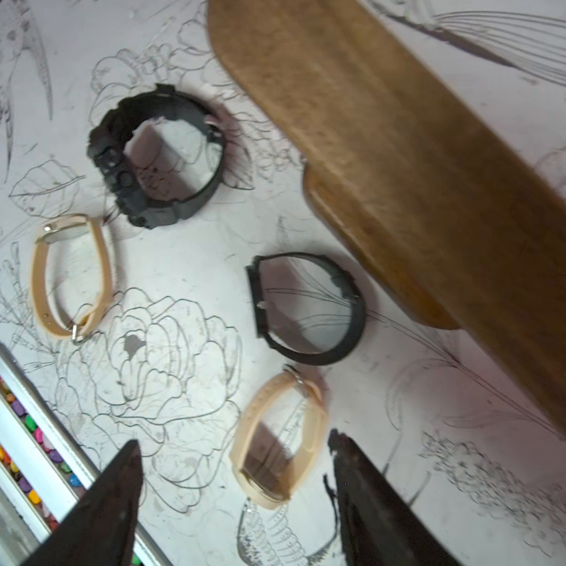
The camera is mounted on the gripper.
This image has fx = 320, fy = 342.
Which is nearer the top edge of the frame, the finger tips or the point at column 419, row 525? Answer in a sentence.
The finger tips are nearer the top of the frame than the point at column 419, row 525.
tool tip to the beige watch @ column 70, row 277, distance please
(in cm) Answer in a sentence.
It's 18.3 cm.
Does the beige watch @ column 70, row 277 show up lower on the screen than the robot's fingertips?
No.
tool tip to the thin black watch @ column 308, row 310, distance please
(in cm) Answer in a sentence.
It's 11.9 cm.
